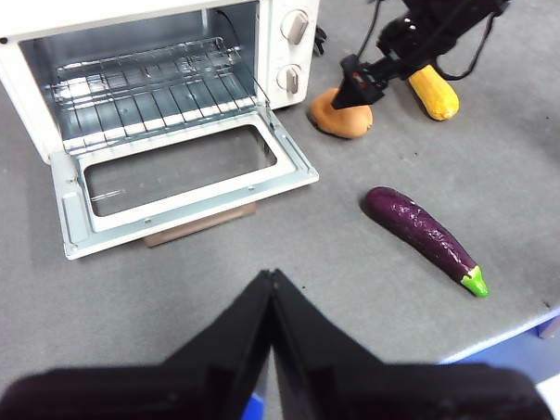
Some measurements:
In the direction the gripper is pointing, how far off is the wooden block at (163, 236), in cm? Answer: Still 33 cm.
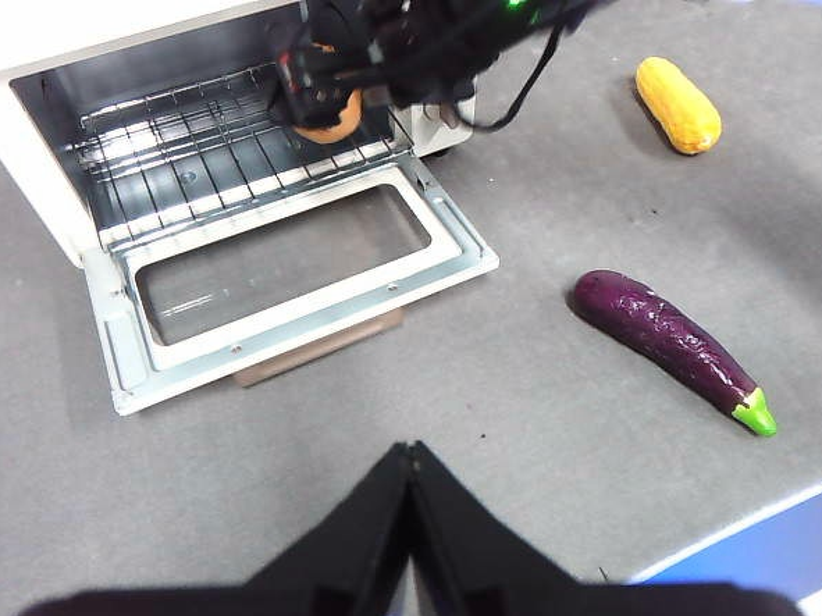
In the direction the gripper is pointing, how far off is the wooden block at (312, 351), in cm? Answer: Still 35 cm.
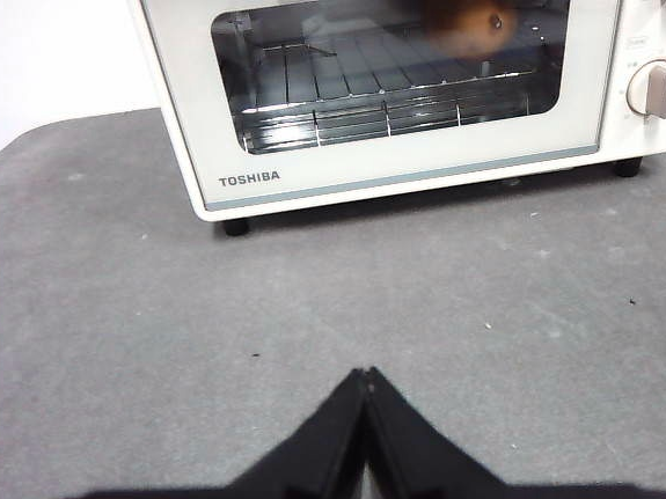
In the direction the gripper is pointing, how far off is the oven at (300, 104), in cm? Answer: Still 26 cm.
